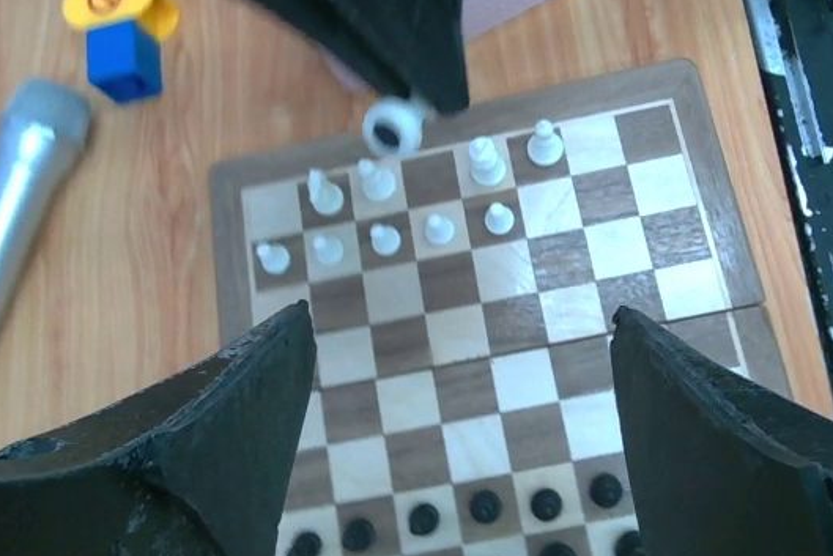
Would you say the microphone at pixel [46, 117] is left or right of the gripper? Left
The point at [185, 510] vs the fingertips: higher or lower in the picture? Lower
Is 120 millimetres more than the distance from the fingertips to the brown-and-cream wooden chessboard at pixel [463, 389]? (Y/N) N
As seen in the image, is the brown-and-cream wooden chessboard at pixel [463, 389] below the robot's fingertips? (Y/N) Y
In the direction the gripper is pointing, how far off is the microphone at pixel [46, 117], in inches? 9.2 inches
